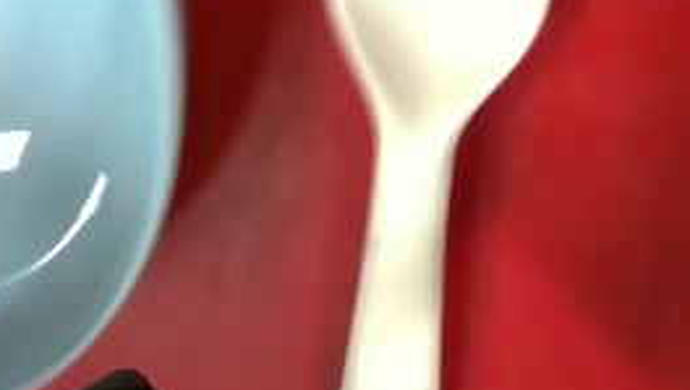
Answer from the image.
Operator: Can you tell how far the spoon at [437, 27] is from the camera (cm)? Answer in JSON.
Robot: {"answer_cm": 11.8}
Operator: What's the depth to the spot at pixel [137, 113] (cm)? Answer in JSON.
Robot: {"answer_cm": 14.4}
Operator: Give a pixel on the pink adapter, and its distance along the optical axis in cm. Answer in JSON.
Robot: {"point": null, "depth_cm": null}
